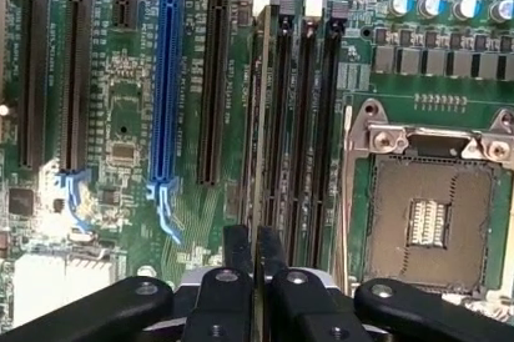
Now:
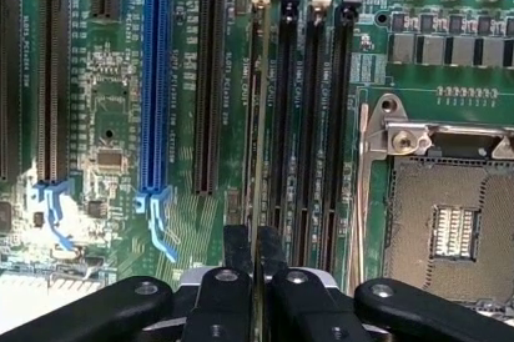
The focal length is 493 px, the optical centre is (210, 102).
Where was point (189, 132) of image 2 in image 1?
[194, 130]
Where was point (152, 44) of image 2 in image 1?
[165, 50]
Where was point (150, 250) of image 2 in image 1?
[157, 235]
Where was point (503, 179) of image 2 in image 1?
[471, 176]
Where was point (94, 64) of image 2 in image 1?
[111, 67]
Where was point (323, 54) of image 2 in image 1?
[314, 63]
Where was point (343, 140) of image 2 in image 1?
[331, 139]
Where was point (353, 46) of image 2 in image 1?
[340, 57]
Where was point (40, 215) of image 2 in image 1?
[59, 201]
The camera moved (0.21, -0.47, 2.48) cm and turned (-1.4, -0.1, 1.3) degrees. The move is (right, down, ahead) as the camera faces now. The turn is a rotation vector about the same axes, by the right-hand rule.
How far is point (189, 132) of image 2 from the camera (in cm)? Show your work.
In image 1: (194, 130)
Lens distortion: small
With the camera's turn undone = (194, 130) rotated by (1.4, 0.1, -1.3) degrees = (195, 118)
Shift in y = 118 − 132 = -14 px
Pixels from centre = 118 − 102 = 16 px
Depth = (focal length × move down − pixels from centre × move ahead) ÷ shift = (493 × (-0.47) − 16 × 2.48) ÷ (-14) = (-231.71 − 39.68) ÷ (-14) = -271.39 ÷ (-14) = 19.4 cm
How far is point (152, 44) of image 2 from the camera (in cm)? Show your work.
In image 1: (165, 50)
Lens distortion: small
With the camera's turn undone = (165, 50) rotated by (1.4, 0.1, -1.3) degrees = (164, 39)
Shift in x = 164 − 152 = 12 px
Pixels from centre = 164 − 210 = -46 px
Depth = (focal length × move right − pixels from centre × move ahead) ÷ shift = (493 × 0.21 − (-46) × 2.48) ÷ 12 = (103.53 − (-114.08)) ÷ 12 = 217.61 ÷ 12 = 18.1 cm
